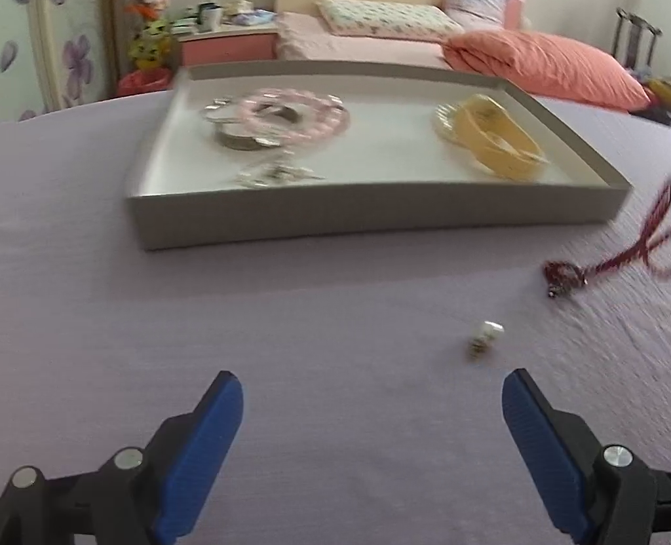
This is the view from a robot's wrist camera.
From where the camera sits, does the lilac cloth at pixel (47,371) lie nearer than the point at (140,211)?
Yes
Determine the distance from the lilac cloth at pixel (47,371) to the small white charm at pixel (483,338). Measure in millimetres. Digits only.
201
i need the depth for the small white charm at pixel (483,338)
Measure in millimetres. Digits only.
169
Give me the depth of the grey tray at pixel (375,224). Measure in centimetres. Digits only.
21.4
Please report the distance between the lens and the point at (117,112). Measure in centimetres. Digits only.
31.9
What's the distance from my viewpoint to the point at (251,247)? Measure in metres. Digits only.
0.207
